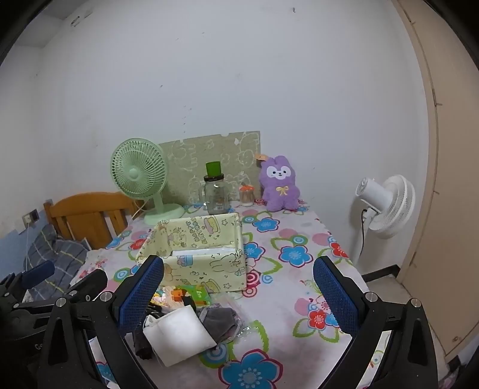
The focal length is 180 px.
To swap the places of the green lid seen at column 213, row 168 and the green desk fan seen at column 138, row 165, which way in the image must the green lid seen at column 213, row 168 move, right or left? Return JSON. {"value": "left"}
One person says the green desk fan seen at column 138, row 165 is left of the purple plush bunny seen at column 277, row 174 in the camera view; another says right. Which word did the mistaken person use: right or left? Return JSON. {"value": "right"}
